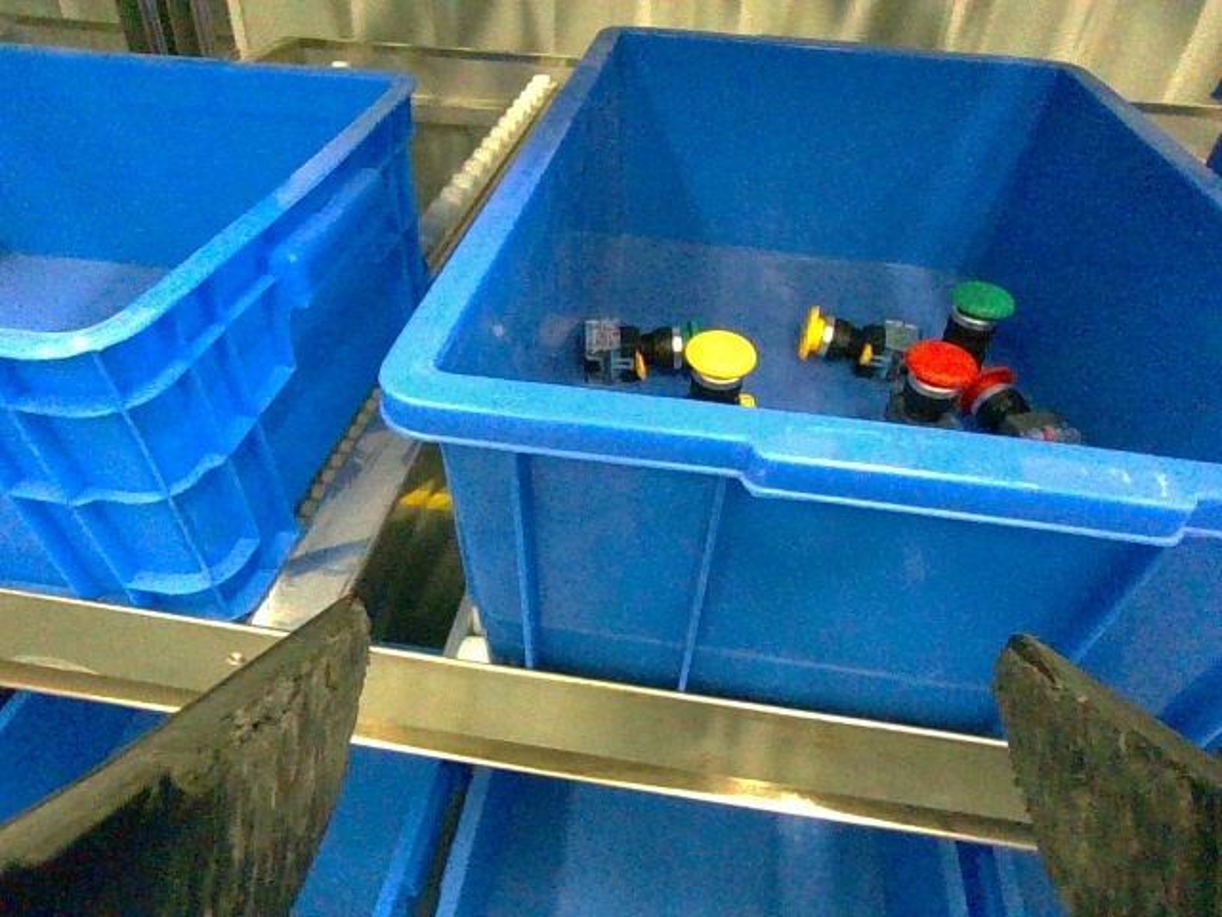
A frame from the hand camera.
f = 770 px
Prompt: Measured horizontally, which side edge of the photo is a shorter distance from the green button at (982, 300): right or left?
Response: Right

Prompt: Someone told to hand over the right one of the yellow button at (718, 354) and the red button at (940, 363), as seen in this photo, gives the yellow button at (718, 354). Was that wrong?
Response: Yes

Prompt: Is it untrue that the green button at (982, 300) is not left of the yellow button at (718, 354)?
Response: No

Prompt: If the camera pans right, does the red button at (940, 363) leave the frame earlier or later than whatever is at the centre right now?
Response: Later

